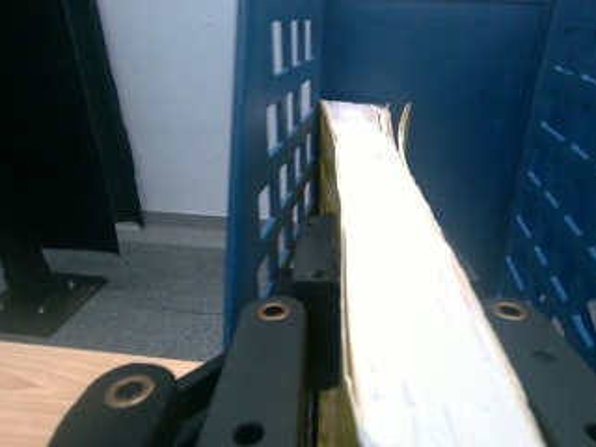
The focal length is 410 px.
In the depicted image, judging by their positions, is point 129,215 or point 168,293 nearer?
point 168,293

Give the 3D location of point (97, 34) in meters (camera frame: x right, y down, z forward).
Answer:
(-0.714, -0.680, 1.512)

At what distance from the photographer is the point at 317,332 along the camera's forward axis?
8.1cm

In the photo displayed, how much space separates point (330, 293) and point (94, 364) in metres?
0.33

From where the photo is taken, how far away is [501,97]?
146 mm

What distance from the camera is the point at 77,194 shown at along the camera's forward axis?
1.28 meters

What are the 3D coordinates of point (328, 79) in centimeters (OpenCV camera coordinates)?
(1.2, -5.6, 15.6)

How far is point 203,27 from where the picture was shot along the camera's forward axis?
4.756 feet

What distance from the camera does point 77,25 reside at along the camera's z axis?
144.5cm

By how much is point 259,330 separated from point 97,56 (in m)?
1.75

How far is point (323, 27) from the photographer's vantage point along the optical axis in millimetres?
150

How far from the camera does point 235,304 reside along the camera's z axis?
0.08 m

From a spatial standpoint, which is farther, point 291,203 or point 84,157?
point 84,157

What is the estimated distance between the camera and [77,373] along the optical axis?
33.5 centimetres

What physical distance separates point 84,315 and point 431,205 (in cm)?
146.8

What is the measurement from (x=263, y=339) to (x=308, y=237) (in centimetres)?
3.5

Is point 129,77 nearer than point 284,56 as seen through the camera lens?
No

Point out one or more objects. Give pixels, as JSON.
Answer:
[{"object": "thick yellow-covered book", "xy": [405, 287]}]
